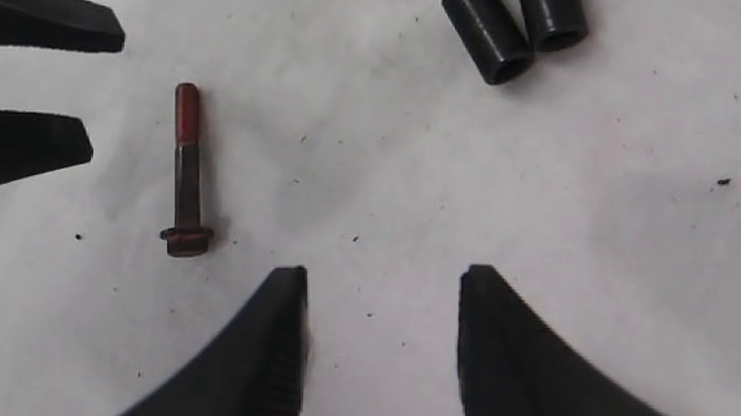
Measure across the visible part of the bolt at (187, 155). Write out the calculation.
Physical span ~ 7.3 cm
Edges: (187, 83), (187, 257)
Span in the image = 257 - 83 = 174 px
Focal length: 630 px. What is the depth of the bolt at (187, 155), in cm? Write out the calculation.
Depth = focal length * physical span / span in the image = 630 * 7.3 / 174 = 26.4 cm
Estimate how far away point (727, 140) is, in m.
0.176
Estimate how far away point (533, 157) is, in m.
0.201
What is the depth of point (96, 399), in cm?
27.1
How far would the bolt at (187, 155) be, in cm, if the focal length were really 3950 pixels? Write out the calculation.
Depth = focal length * physical span / span in the image = 3950 * 7.3 / 174 = 165.7 cm
